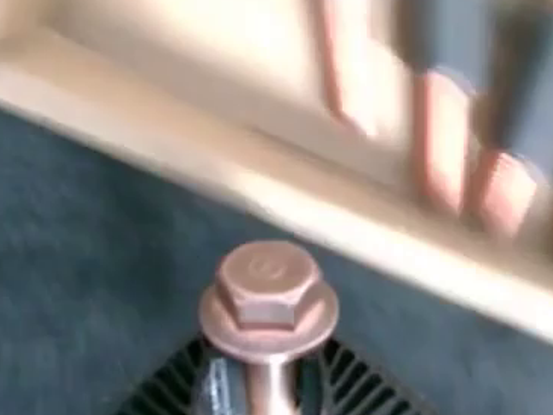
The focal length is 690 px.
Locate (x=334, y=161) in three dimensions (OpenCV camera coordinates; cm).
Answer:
(1.3, -1.0, 15.3)

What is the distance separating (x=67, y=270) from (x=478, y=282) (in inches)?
3.79

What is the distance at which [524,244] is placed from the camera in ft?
0.517

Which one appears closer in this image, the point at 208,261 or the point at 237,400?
the point at 237,400

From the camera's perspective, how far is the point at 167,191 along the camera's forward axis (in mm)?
163

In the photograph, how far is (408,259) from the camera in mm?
139

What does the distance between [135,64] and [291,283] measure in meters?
0.062

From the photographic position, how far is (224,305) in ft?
0.378

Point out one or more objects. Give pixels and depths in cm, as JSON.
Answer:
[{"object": "copper bolt", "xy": [264, 408], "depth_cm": 11.8}]

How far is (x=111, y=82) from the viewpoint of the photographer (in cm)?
14.1

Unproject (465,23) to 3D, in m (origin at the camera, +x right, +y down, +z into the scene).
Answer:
(0.038, -0.037, 0.137)

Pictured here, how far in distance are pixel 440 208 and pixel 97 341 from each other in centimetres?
9.1

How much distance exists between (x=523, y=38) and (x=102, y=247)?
0.106m

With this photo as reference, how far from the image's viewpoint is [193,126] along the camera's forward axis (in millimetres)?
142

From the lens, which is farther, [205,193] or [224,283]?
[205,193]

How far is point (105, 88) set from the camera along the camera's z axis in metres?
0.138

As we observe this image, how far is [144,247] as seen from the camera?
167 mm

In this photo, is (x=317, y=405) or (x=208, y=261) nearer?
(x=317, y=405)
